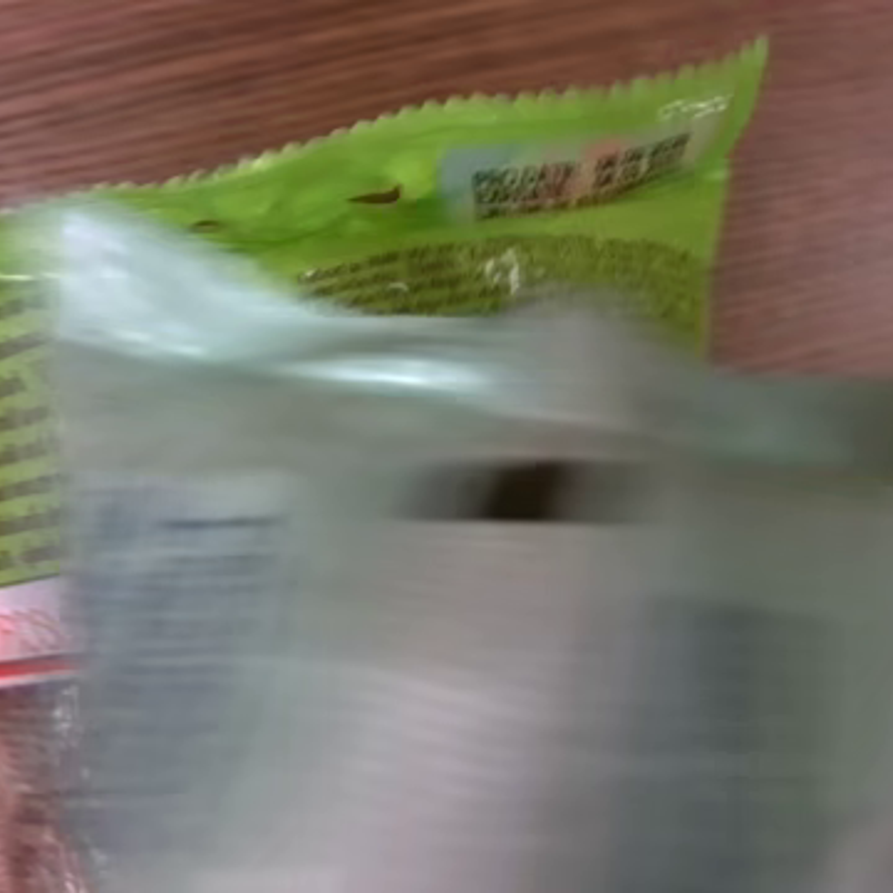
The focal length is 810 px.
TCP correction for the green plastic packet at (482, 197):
0.9 cm to the left, 4.9 cm up
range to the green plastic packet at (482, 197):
14.4 cm
